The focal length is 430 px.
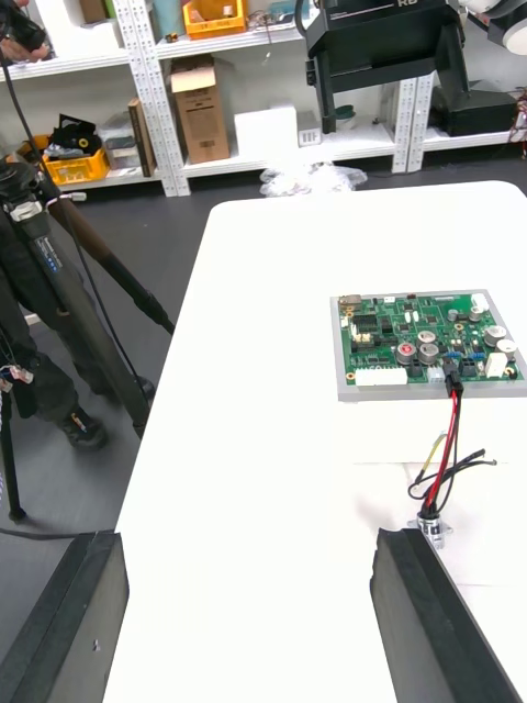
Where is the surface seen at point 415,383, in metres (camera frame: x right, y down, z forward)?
(0.163, 0.036, 0.451)

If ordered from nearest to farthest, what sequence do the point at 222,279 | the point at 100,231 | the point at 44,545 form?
the point at 222,279, the point at 44,545, the point at 100,231

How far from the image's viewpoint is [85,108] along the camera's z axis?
2.680 m

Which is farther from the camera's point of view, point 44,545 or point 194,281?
point 44,545

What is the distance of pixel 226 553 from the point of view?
0.502m

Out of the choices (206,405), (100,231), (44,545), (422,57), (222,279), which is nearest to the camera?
(422,57)

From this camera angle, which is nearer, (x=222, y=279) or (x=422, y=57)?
(x=422, y=57)

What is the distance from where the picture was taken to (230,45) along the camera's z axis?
2150 mm

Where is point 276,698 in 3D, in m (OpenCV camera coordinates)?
(0.015, 0.327, 0.400)

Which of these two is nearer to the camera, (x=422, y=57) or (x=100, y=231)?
(x=422, y=57)

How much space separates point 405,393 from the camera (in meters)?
0.444

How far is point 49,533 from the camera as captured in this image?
129.3 centimetres

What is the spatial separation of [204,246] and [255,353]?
386 millimetres

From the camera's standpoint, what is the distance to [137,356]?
1729 millimetres

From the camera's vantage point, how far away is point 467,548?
475 mm

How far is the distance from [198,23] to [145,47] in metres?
0.296

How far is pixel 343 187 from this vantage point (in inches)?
91.53

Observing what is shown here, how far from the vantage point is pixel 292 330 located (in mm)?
764

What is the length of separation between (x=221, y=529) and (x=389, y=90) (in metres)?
2.874

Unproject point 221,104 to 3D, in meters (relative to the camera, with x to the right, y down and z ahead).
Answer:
(-0.216, -1.374, 2.394)

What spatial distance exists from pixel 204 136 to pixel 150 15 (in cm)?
61.3

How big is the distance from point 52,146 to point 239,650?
287.1 cm

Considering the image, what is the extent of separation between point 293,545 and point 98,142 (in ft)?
8.945
